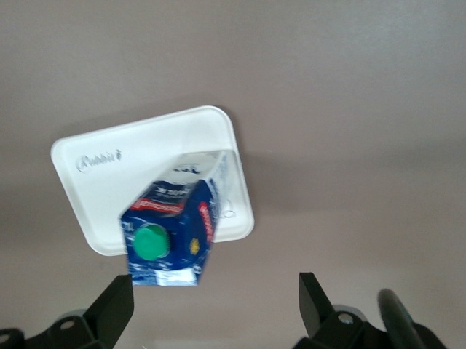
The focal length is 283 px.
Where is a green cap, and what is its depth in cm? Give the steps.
Location: (152, 242)
Opposite edges: (132, 242), (169, 242)
Size in the image = 169 - 132 = 37 px
Physical size ≈ 3.4 cm
Distance = focal length * physical size / size in the image = 283 * 3.4 / 37 = 26.0 cm
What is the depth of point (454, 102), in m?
0.369
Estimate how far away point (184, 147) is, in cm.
43.2
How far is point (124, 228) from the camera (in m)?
0.266
